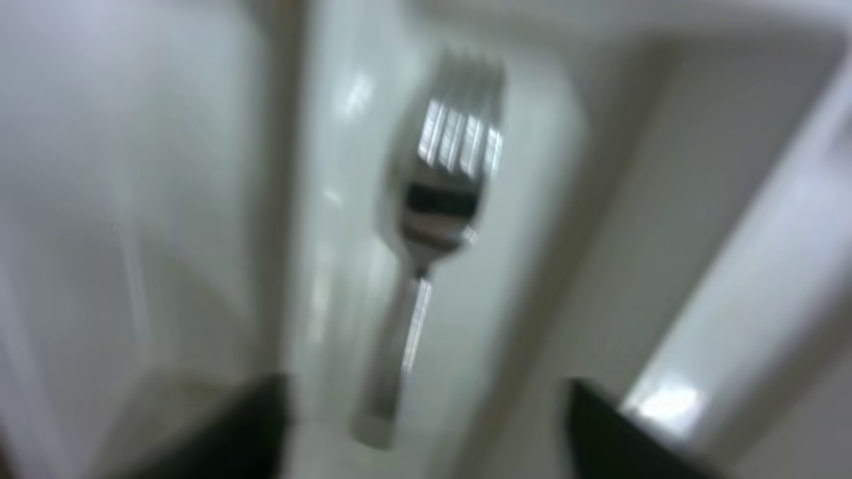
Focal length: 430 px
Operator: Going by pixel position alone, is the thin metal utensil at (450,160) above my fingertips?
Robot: Yes.
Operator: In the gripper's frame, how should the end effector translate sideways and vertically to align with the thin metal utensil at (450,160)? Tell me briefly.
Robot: Move 0.9 centimeters to the right and 3.5 centimeters up.
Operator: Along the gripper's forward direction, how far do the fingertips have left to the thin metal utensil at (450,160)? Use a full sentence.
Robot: The thin metal utensil at (450,160) lies ahead of the gripper tips, along the gripper axis, by 7.0 centimeters.
